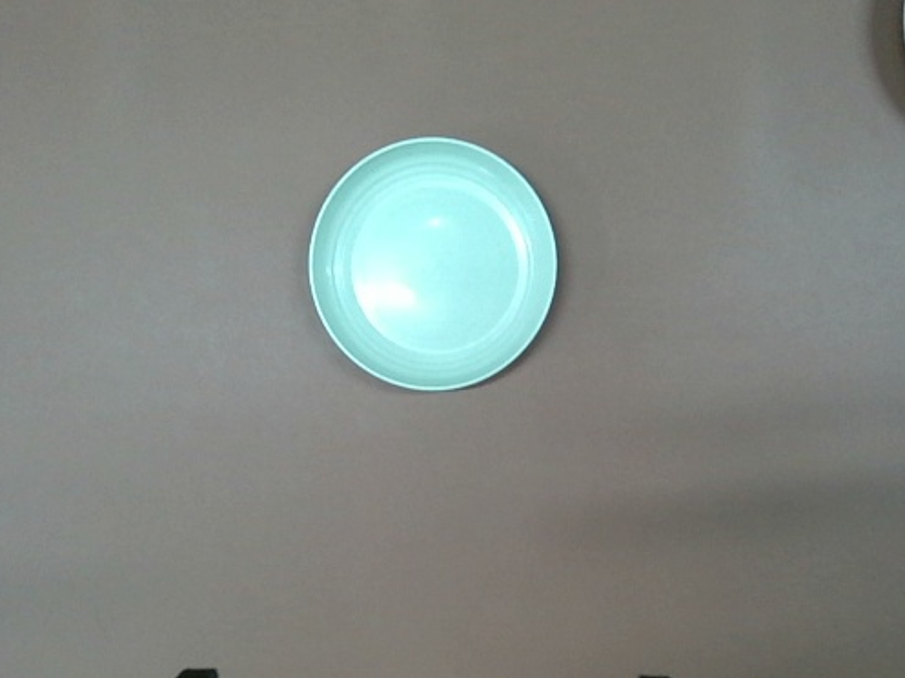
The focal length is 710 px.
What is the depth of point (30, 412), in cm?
61.5
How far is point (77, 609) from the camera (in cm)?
63.6
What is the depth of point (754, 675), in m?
0.629
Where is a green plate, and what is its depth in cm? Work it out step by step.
Pixel: (434, 248)
Opposite edges: (433, 139), (433, 389)
Size in the image = 389 − 139 = 250 px
Real size ≈ 19.8 cm
Distance from the camera = focal length × real size / size in the image = 710 × 19.8 / 250 = 56.2 cm
